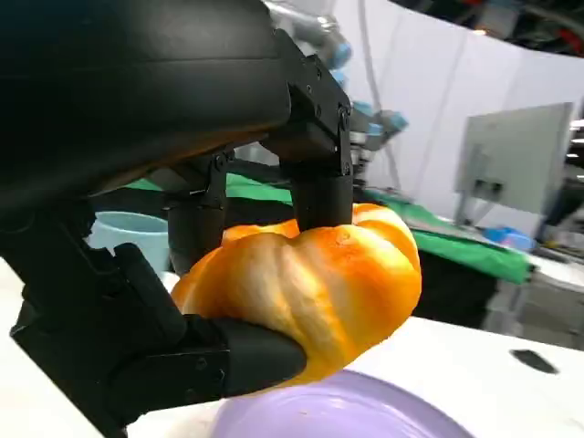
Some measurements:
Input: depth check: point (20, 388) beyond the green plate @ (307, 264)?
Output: No green plate in view, so I can't say.
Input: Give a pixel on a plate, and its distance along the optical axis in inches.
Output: (365, 415), 11.4 in
